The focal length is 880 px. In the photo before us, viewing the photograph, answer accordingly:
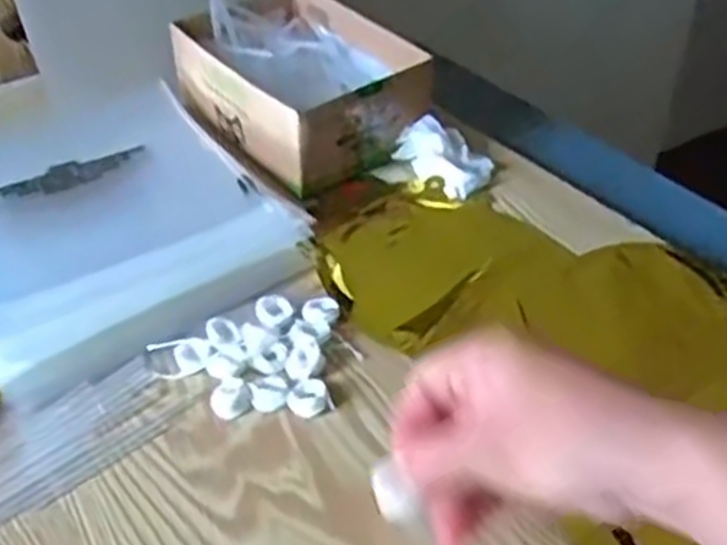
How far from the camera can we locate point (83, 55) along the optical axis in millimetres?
720

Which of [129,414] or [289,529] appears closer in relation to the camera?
[289,529]

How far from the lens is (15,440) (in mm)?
460

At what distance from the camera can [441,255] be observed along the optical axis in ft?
1.89

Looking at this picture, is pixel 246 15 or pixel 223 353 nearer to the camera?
pixel 223 353

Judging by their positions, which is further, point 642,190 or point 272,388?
point 642,190

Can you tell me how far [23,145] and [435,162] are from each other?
307 mm

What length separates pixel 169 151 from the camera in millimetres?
641

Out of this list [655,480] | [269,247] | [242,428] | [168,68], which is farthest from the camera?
[168,68]

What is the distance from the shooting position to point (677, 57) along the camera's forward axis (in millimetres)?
1441

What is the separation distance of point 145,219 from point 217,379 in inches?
5.90

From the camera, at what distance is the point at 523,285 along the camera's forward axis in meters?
0.55

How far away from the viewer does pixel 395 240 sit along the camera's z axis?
0.59m

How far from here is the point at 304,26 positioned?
73.1 cm

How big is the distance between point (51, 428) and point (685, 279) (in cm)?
39.1

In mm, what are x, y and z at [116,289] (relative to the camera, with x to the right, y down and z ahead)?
(-150, 11, 529)

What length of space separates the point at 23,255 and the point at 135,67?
240 millimetres

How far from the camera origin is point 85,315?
1.683 feet

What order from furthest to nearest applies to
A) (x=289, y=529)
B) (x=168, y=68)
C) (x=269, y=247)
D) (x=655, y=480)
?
(x=168, y=68), (x=269, y=247), (x=289, y=529), (x=655, y=480)

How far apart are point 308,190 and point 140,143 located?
13.7 cm

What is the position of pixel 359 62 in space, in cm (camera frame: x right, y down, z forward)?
(-0.3, -16.5, 69.0)

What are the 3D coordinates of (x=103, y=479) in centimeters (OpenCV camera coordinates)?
(-13.3, 10.6, 44.4)
